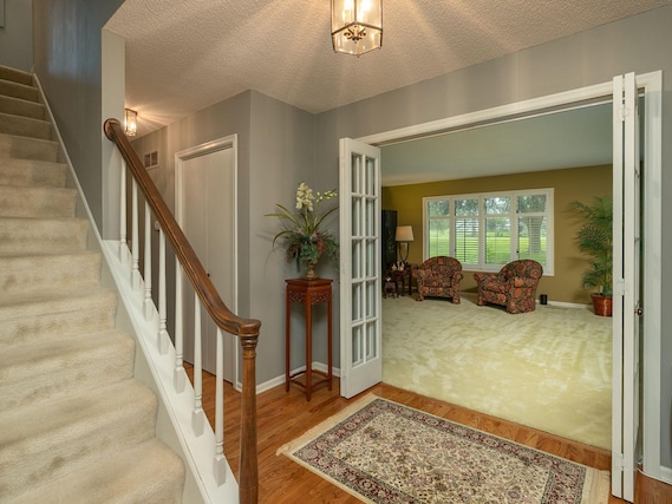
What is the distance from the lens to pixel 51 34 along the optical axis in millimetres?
2707

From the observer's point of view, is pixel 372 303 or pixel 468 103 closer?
pixel 468 103

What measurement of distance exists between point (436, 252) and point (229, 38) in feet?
22.6

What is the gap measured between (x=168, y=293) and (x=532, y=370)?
12.4 ft

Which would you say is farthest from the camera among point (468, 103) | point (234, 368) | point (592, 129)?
point (592, 129)

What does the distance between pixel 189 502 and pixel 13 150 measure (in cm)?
237

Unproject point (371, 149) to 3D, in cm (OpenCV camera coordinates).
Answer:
(30, -88, 310)

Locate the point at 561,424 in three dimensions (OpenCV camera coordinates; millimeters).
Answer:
(1529, 1171, 2489)

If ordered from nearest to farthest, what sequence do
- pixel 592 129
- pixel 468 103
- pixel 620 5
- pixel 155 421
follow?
pixel 155 421 → pixel 620 5 → pixel 468 103 → pixel 592 129

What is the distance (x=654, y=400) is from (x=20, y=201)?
362cm

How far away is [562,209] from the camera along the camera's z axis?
670 cm

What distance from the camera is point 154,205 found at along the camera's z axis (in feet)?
5.32

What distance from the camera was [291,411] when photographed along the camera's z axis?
8.71 ft

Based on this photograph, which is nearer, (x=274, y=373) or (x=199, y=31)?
(x=199, y=31)

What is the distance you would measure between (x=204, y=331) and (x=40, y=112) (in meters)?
2.22

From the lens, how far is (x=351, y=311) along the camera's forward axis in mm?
2934

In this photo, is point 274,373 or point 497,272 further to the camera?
point 497,272

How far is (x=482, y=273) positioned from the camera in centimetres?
741

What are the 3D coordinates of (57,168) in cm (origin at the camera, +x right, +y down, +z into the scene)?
(-181, -54, 228)

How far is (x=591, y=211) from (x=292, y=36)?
6.03m

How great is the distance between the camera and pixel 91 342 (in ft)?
5.35

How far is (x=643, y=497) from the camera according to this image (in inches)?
71.3

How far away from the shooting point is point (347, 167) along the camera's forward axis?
112 inches
